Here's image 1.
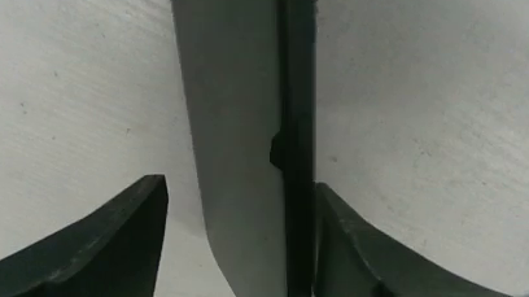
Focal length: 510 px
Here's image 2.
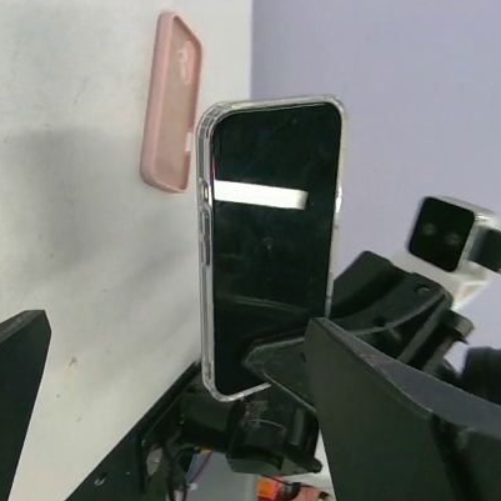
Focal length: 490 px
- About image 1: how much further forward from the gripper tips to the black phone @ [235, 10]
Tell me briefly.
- About 0.011 m, forward only.
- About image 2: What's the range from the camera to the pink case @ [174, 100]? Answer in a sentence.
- It's roughly 0.454 m from the lens.
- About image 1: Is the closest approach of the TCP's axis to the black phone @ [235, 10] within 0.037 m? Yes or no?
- No
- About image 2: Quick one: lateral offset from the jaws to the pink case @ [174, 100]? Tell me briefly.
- Looks like 0.016 m to the left.
